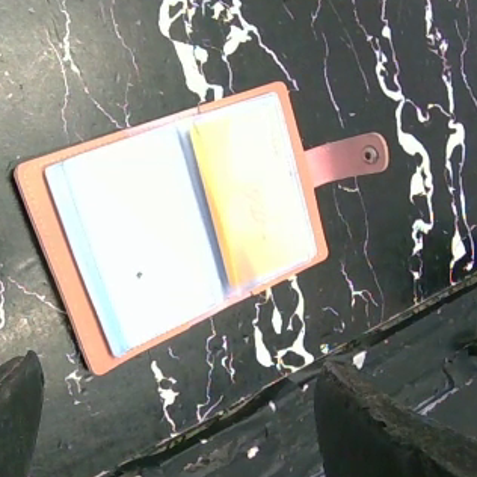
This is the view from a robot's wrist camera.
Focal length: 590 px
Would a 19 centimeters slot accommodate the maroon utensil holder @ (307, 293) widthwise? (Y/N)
I don't see the maroon utensil holder anywhere in the frame.
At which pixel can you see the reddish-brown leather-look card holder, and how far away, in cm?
(347, 160), 33.2 centimeters
